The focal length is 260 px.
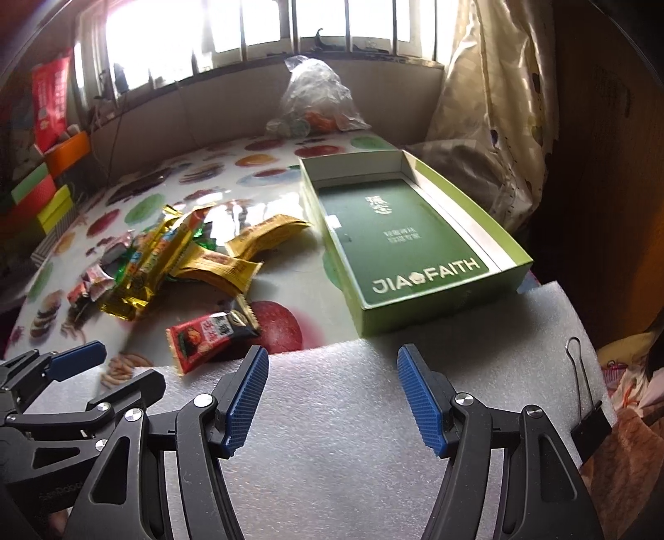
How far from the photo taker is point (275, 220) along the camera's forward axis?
0.23m

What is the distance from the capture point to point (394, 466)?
0.335ft

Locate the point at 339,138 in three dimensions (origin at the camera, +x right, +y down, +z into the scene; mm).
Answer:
(18, -308, 485)

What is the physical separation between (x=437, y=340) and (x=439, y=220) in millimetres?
148

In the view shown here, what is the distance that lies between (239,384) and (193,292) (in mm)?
145

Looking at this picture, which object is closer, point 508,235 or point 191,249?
point 508,235

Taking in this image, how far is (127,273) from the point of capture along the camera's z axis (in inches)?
6.82

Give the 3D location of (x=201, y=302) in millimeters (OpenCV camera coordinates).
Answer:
(-106, 16, 190)

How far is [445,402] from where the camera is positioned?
0.236 ft

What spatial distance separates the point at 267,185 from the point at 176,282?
18.8 centimetres

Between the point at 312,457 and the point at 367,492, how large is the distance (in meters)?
0.03

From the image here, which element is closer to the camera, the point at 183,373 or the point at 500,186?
the point at 183,373

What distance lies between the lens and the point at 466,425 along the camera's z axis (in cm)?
6.0

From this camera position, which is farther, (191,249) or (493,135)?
(493,135)

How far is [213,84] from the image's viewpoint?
0.47 metres

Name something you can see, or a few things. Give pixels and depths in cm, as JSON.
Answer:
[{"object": "white foam sheet", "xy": [353, 416], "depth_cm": 12.4}, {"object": "green box", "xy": [436, 308], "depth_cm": 15.2}]

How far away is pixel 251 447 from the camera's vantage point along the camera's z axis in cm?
11.2

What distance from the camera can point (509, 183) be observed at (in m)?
0.48
